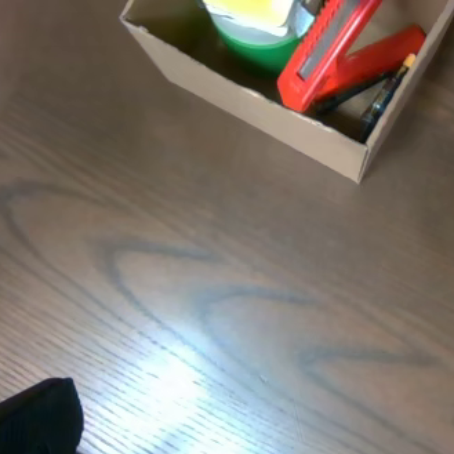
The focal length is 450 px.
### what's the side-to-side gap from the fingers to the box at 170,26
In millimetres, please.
left: 95

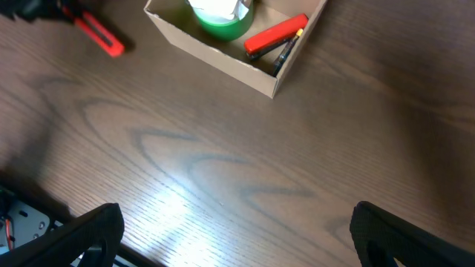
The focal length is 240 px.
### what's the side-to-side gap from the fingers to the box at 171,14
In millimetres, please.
left: 95

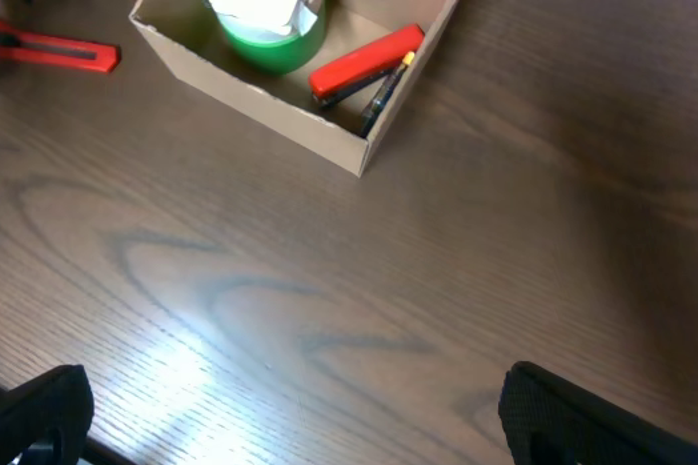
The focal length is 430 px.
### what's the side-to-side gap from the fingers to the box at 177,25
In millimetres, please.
left: 95

